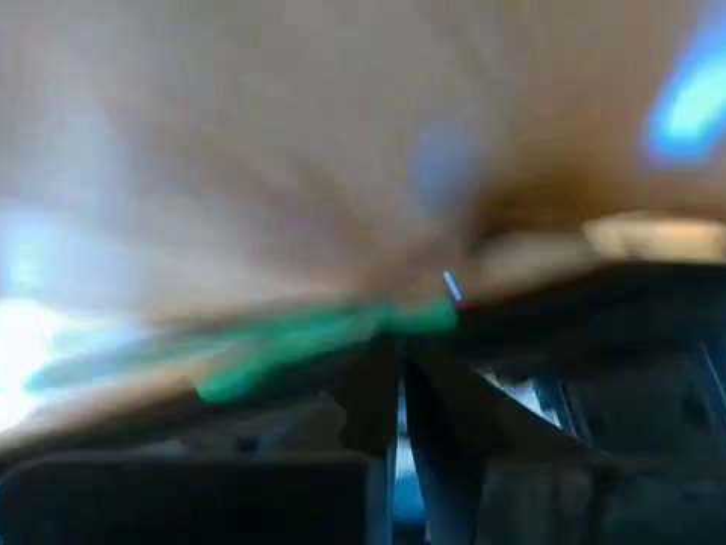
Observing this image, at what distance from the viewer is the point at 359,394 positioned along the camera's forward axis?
0.243 ft

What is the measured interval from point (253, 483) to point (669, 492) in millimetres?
29

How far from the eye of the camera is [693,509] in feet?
0.116

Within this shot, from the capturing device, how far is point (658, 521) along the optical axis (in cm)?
3.6

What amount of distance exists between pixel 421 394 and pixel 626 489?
52mm

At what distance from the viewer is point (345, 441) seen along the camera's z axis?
6.1 cm

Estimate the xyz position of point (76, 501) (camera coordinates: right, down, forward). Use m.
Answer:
(-0.020, 0.016, 0.034)

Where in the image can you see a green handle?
(327, 336)

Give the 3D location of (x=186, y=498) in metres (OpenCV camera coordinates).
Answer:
(-0.012, 0.016, 0.034)

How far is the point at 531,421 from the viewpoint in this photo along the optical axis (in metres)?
0.068

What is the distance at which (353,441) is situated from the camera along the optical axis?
0.061 meters

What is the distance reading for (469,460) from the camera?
0.209ft

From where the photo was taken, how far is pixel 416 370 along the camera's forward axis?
0.288 ft
